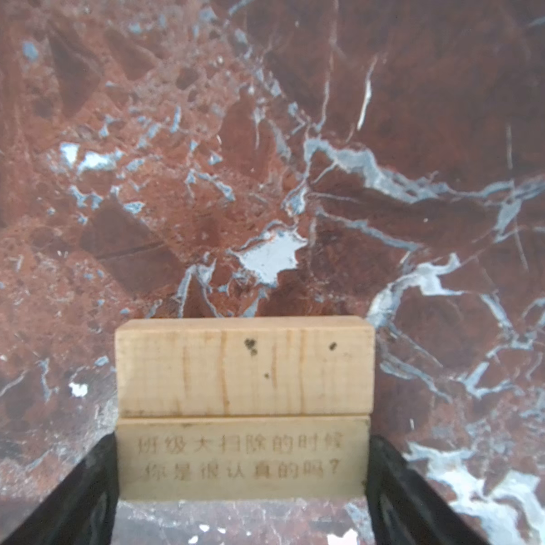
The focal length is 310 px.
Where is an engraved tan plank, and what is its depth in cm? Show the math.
Pixel: (242, 457)
Edges: (242, 417), (243, 498)
Size in pixels = sqrt((243 - 242)^2 + (498 - 417)^2) = 81 px
Actual size ≈ 2.4 cm
Depth = focal length * actual size / size in pixels = 310 * 2.4 / 81 = 9.2 cm
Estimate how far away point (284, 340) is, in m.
0.088
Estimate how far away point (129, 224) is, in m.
0.100
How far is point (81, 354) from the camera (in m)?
0.105
